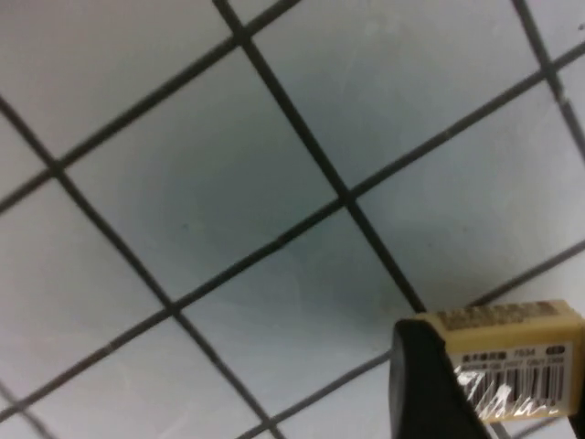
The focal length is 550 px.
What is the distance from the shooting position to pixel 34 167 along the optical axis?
133 millimetres

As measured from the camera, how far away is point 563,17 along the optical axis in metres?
0.12

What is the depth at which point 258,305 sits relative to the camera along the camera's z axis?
14.5cm

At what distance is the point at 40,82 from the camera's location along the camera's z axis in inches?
4.96

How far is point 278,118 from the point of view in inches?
5.08

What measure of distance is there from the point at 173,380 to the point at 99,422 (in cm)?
2.6

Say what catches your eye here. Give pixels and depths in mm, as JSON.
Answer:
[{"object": "eraser", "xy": [511, 361], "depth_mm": 113}]

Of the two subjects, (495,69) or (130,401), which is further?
(130,401)

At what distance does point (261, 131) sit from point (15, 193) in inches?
2.43

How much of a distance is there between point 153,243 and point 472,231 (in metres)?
0.08

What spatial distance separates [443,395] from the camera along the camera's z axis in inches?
3.24

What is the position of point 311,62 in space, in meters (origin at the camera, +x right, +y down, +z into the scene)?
(0.005, -0.037, 0.125)

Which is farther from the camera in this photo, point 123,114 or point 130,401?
point 130,401

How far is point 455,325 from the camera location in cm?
11.8

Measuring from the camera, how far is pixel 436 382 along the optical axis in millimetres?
86

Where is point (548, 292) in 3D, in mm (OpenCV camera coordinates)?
(67, 17, 144)

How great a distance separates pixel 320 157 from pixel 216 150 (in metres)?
0.03
